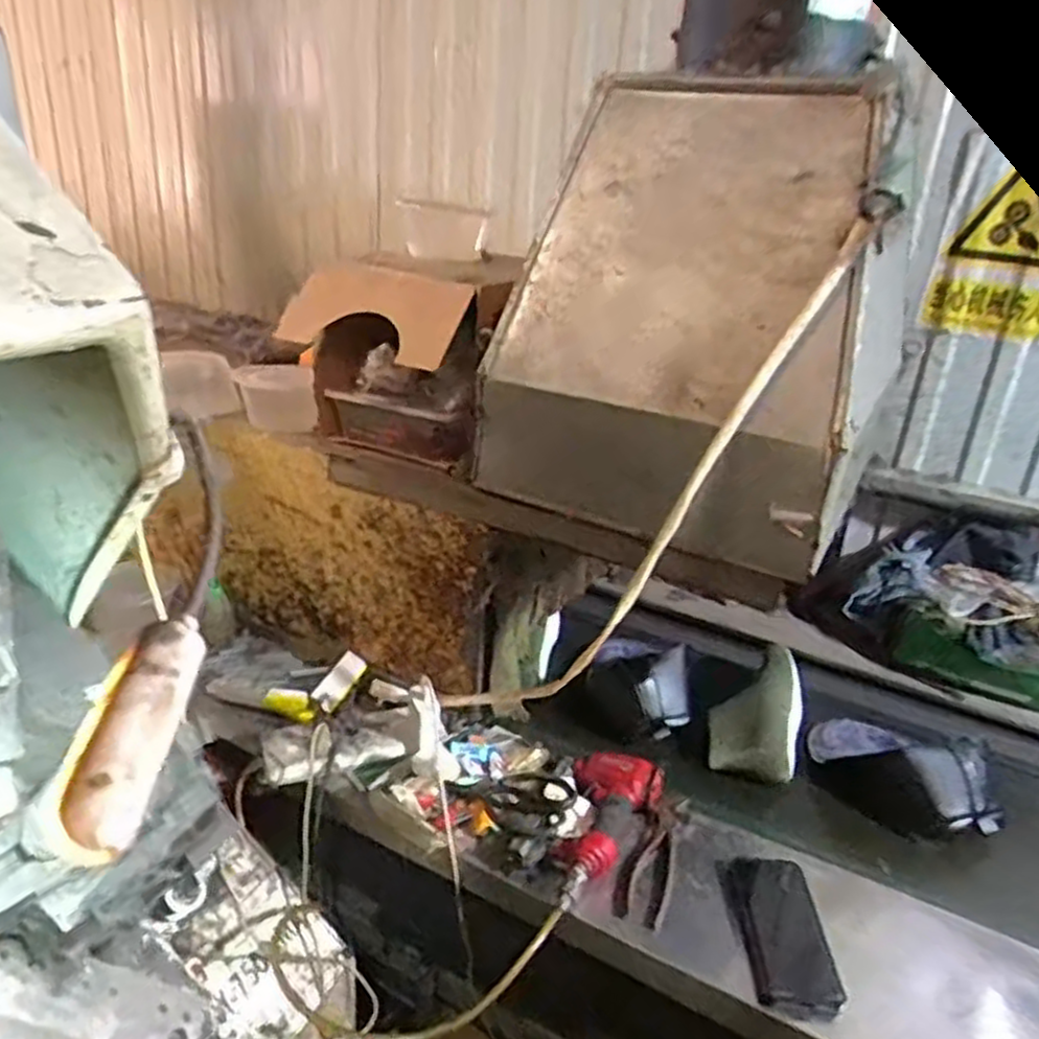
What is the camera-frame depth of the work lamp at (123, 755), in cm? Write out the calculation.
Edge pixels: (188, 612), (81, 865)
Actual size across the line of sight ≈ 8.3 cm
Apparent size = sqrt((188 - 81)^2 + (865 - 612)^2) = 275 px
Focal length ≈ 790 px
Depth = focal length * actual size / apparent size = 790 * 8.3 / 275 = 23.8 cm
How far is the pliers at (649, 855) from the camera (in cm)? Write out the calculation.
Edge pixels: (678, 799), (646, 927)
Actual size across the line of sight ≈ 16.0 cm
Apparent size = sqrt((678 - 646)^2 + (927 - 799)^2) = 132 px
Depth = focal length * actual size / apparent size = 790 * 16.0 / 132 = 95.8 cm
